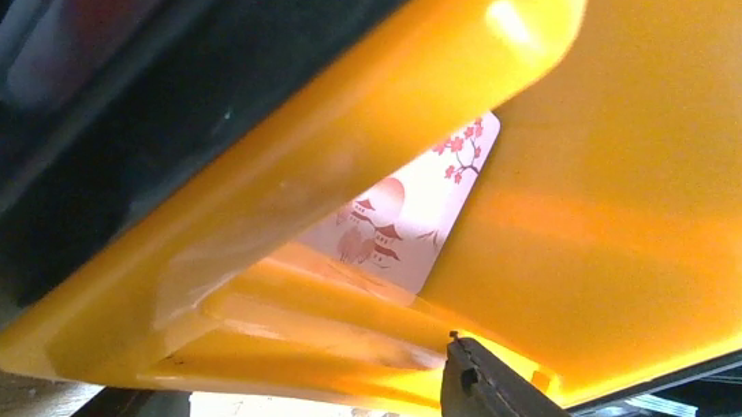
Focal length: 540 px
[request] Relative to the hand, does the card at (391, 231) fall on the left or right?
A: left
B: right
[reply] B: right
[request] In the approach direction, what's the distance between the fingertips and the card at (391, 231)?
A: 0.011 m
B: 0.028 m
C: 0.018 m
D: 0.044 m
[reply] D: 0.044 m
